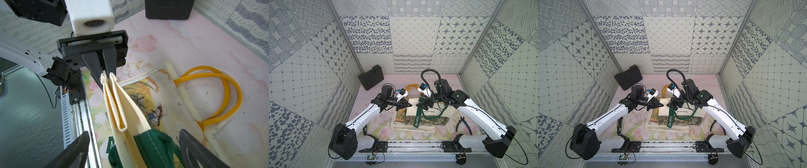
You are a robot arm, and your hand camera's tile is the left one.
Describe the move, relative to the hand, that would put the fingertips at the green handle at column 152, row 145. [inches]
right 0.7, down 0.1 and back 0.3
